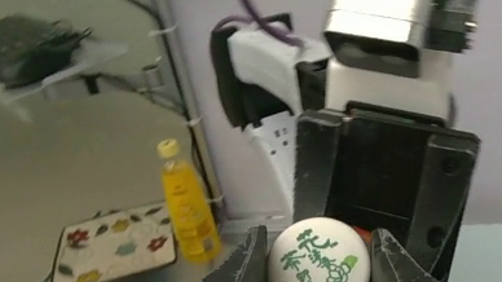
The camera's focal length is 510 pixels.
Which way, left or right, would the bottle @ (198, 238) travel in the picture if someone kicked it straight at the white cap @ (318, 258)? right
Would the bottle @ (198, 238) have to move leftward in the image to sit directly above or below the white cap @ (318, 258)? no
